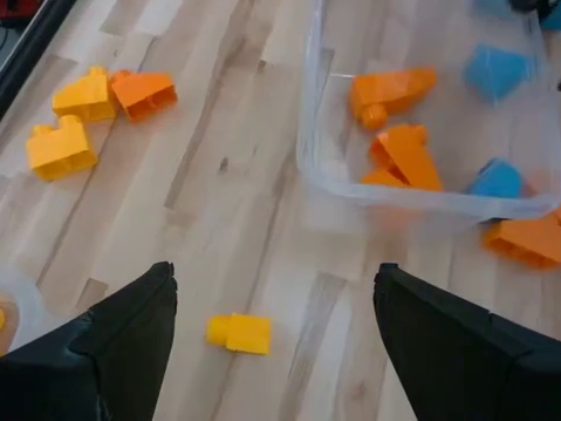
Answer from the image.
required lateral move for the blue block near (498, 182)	Right.
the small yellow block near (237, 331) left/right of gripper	Left.
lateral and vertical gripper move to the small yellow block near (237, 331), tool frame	Left: 1.5 cm; down: 16.0 cm.
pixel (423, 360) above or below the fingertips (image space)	Below.
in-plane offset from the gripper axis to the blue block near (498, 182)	Right: 24.8 cm; down: 4.5 cm.
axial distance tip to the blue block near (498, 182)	27.2 cm.
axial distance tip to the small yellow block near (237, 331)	18.7 cm.
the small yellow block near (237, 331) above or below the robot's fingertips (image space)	Below.
